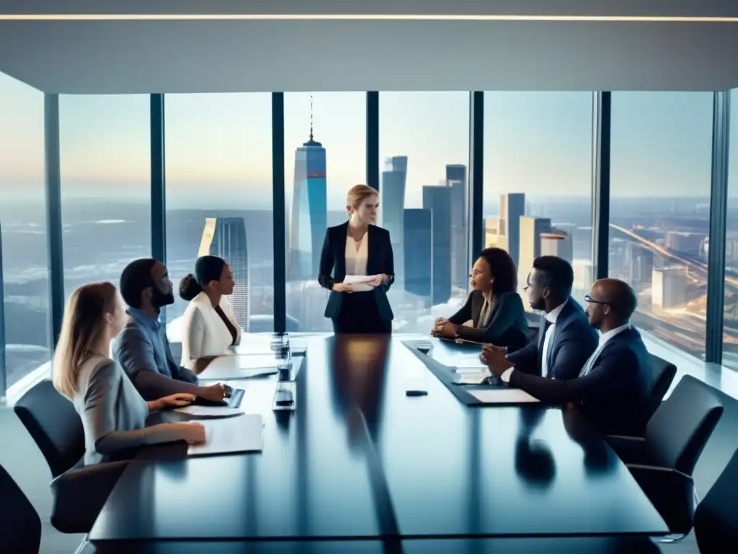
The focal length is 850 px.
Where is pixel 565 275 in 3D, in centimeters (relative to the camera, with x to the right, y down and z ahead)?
(92, -1, 399)

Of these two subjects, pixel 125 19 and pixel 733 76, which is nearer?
pixel 125 19

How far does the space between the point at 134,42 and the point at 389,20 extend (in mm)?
1668

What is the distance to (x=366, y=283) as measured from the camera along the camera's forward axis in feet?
17.7

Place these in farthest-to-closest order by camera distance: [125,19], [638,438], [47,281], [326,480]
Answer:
[47,281], [125,19], [638,438], [326,480]

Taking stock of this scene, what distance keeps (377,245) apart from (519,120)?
296 centimetres

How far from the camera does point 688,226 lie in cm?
810

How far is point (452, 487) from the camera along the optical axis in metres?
2.37

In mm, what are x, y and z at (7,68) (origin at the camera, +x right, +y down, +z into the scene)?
(-2582, -1485, 6086)

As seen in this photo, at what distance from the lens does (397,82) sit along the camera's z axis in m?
6.78

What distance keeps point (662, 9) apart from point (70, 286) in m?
5.78

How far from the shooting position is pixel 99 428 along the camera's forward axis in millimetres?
2807

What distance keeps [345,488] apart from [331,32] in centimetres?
340

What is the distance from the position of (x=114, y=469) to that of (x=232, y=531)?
0.95m

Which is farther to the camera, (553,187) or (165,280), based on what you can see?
(553,187)

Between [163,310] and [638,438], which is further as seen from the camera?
[163,310]

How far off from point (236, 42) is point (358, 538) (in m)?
3.98

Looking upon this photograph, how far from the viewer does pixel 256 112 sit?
7746 mm

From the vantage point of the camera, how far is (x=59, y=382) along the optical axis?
9.49ft

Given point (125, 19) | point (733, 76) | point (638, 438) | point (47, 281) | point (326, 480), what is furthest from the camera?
point (47, 281)

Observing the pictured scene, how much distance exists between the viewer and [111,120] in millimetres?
7770

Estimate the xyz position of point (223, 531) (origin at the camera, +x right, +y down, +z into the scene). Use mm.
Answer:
(-355, 623, 2082)

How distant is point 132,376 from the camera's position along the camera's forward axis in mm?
3387
